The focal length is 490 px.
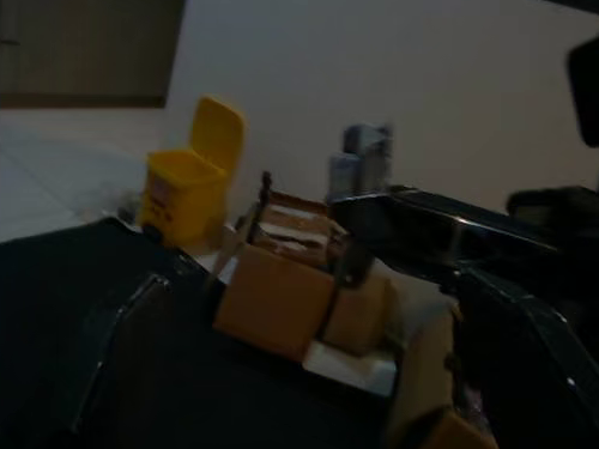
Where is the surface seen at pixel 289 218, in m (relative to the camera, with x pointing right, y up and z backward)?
(-0.026, 0.016, -1.237)

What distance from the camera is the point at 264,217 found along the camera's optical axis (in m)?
1.215

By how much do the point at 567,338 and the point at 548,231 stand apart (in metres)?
0.064

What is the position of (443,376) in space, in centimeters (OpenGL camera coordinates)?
(27.5, -29.0, -93.7)

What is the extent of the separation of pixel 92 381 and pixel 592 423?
0.071 metres

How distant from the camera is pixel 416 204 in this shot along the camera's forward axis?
5.18 inches

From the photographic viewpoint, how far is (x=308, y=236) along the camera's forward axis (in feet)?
3.926

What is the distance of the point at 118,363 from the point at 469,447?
0.887m

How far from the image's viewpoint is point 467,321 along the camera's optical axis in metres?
0.105

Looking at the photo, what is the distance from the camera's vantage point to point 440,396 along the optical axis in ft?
2.903

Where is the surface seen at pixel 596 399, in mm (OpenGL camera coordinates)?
(41, -24, -69)

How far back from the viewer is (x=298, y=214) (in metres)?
1.265

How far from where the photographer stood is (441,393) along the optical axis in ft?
2.918

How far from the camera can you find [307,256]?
118.1 cm

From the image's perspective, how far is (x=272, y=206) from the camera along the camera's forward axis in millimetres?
1276

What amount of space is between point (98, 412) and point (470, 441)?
88.5 cm
